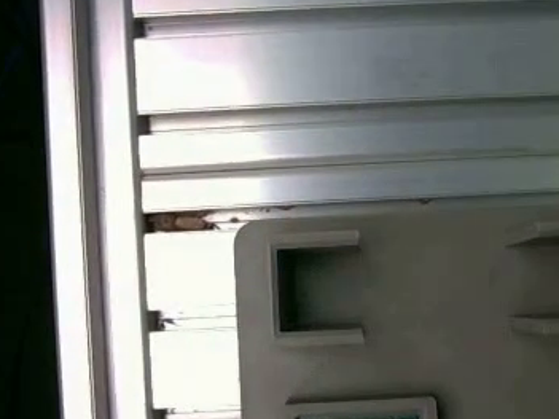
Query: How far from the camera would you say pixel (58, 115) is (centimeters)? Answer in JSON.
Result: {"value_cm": 27.0}
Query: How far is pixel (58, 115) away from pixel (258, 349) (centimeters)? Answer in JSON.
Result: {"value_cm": 12.5}
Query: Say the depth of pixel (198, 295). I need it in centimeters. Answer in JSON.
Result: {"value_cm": 25.8}
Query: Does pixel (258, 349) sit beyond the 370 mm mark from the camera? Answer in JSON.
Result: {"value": false}
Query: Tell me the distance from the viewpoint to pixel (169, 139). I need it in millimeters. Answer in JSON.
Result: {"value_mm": 267}
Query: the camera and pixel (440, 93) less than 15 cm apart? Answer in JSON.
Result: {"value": false}
